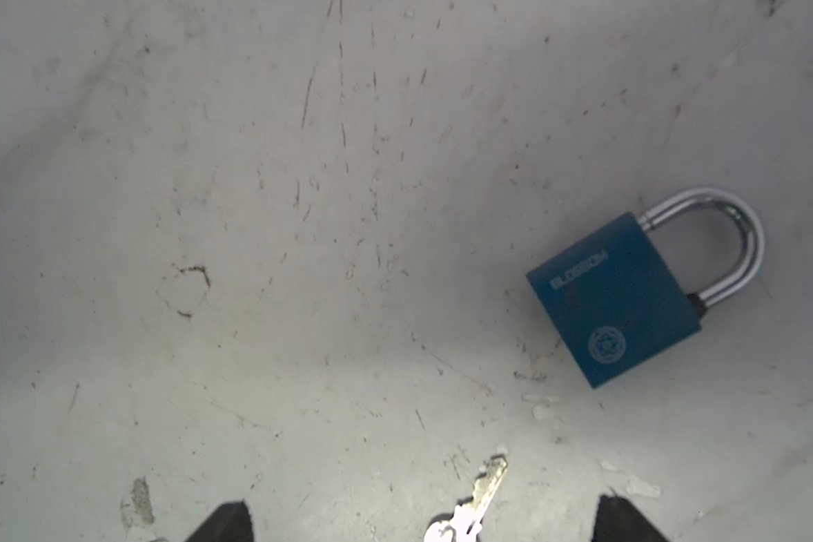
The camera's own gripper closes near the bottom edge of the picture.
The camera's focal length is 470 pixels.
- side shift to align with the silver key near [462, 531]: right by 1.7cm
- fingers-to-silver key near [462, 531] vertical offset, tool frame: down by 6.2cm
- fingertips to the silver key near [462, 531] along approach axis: 4.1cm
